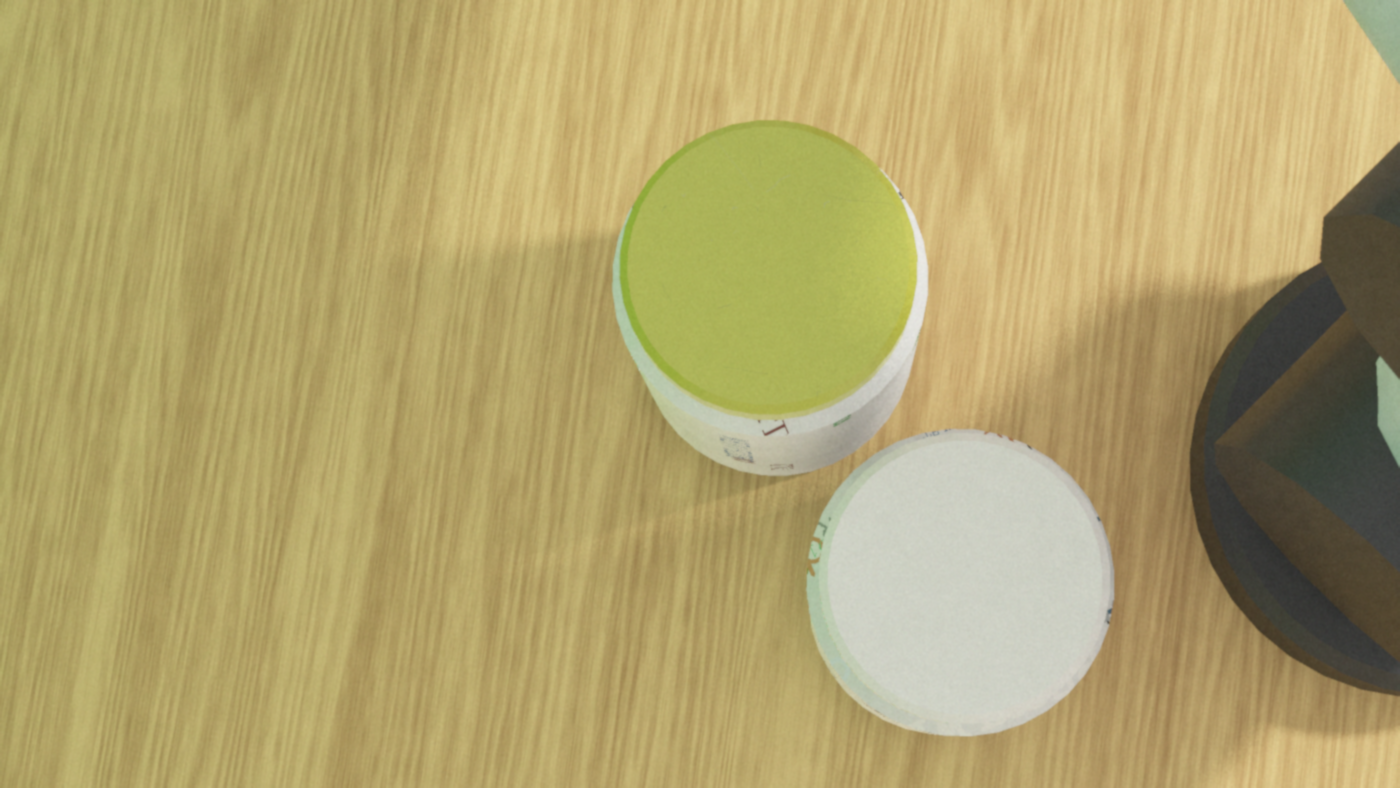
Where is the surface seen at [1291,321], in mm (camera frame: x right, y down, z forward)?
(151, -19, 678)

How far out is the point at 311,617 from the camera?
71.6 centimetres

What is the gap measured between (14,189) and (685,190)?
9.07 inches

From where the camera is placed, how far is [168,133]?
73.4cm

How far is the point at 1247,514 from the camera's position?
2.207 ft

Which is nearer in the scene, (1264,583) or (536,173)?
(1264,583)

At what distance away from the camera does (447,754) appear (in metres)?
0.709

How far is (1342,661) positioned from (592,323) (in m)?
0.216

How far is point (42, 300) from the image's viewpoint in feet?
2.394

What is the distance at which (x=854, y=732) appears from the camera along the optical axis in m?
0.705

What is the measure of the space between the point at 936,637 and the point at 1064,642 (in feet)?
0.094

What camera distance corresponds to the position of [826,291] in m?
0.594

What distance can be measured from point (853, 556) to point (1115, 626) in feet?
0.432

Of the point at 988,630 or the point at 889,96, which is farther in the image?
the point at 889,96

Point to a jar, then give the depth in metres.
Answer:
(959,583), 0.599 metres

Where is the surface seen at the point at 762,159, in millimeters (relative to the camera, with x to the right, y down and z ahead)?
(14, -53, 599)

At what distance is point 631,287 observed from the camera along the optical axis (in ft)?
1.957
